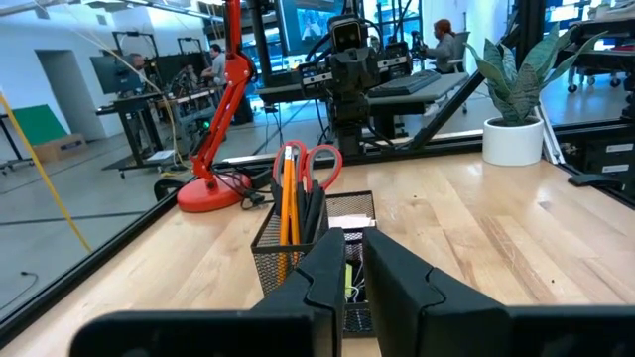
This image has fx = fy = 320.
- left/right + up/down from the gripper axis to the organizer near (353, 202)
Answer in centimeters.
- Right: 3.3 cm, down: 11.6 cm
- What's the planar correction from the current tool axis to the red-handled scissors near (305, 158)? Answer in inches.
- Left: 1.1 in, down: 1.5 in
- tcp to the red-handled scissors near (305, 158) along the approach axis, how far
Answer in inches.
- 9.4 in
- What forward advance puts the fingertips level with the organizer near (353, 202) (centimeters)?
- 29.5 cm
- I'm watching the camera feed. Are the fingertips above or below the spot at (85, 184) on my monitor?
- Below
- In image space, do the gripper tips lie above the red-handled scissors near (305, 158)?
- No
